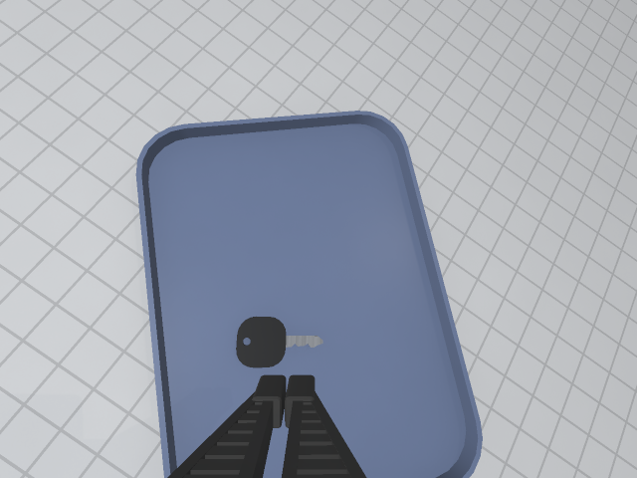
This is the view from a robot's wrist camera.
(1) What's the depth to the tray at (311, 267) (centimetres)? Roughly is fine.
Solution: about 18 centimetres
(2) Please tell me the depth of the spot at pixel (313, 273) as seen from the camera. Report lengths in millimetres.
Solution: about 180 millimetres
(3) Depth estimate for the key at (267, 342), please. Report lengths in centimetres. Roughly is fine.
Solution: about 17 centimetres
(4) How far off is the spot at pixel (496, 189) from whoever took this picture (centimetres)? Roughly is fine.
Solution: about 22 centimetres
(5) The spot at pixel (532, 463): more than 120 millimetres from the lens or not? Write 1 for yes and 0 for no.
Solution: 1
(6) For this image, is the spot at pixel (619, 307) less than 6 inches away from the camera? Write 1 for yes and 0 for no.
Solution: 0
